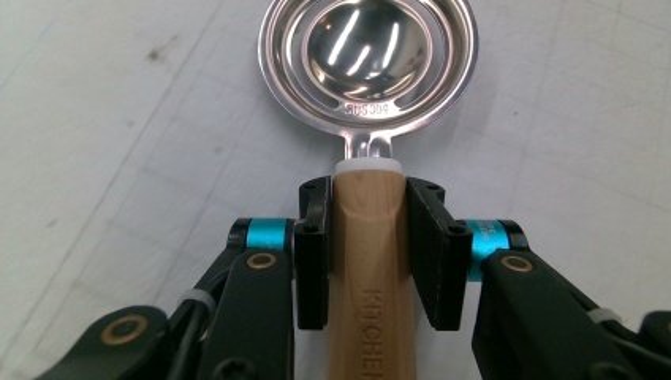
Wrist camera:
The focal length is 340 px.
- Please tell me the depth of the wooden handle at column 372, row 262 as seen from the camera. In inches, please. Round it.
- approx. 3 inches
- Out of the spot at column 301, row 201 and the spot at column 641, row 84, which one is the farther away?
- the spot at column 641, row 84
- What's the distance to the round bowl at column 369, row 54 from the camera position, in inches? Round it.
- approx. 4 inches
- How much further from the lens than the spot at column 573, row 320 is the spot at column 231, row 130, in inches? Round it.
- approx. 3 inches
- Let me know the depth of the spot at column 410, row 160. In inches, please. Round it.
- approx. 5 inches
